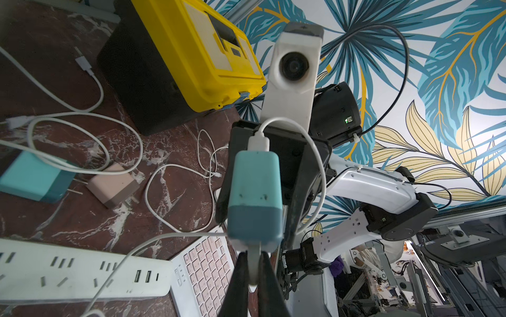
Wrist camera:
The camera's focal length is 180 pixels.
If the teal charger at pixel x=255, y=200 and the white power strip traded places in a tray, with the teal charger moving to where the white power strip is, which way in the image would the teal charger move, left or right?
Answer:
Left
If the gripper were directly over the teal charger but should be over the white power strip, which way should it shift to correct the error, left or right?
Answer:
Left
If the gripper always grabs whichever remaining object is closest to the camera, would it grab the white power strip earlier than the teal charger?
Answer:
No
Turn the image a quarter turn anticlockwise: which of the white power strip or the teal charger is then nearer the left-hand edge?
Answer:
The teal charger
